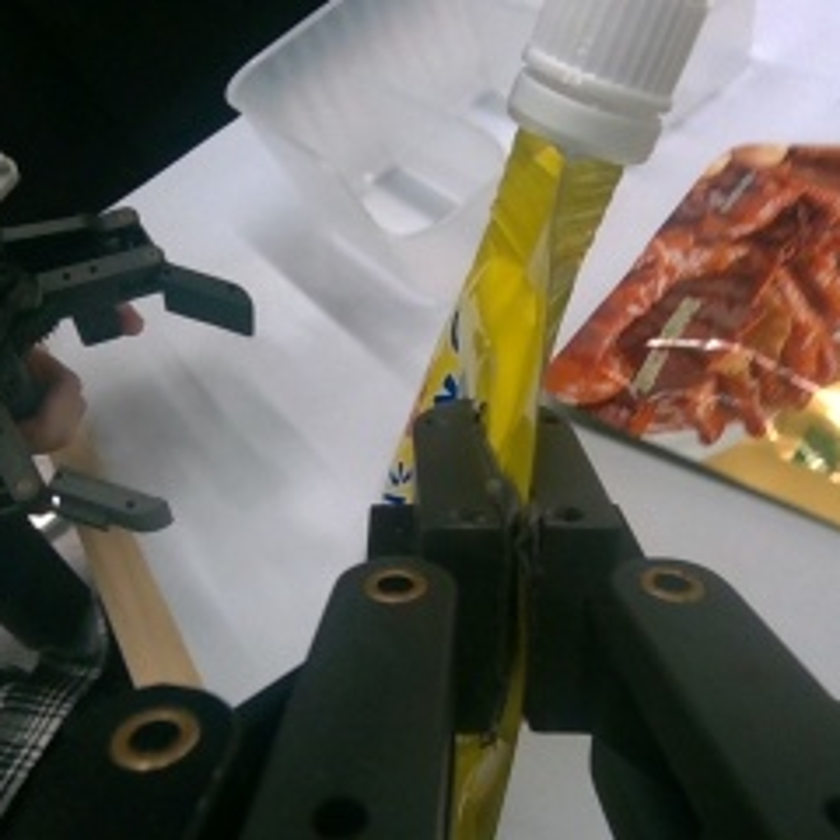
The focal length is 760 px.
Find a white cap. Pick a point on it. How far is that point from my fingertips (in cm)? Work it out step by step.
Where the fingertips would meet: pixel (478, 463), depth ≈ 11.2 cm
White cap: pixel (607, 50), depth ≈ 9.2 cm
Forward = object depth − fingertip depth = 9.2 − 11.2 = -2.0 cm
Right of the fingertips ≈ 1.4 cm
Down from the fingertips ≈ -5.1 cm
Total distance = √(forward² + right² + down²) = √((-2.0)² + 1.4² + (-5.1)²) = 5.7 cm
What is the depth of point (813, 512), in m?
0.237
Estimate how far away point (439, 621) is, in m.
0.066
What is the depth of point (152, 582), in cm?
32.9
